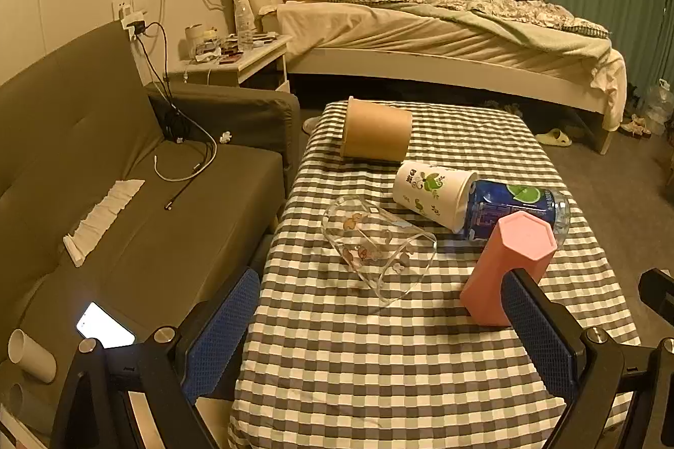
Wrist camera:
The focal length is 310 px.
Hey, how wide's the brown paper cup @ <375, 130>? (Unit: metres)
~0.087 m
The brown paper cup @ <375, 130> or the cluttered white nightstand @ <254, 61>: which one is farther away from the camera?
the cluttered white nightstand
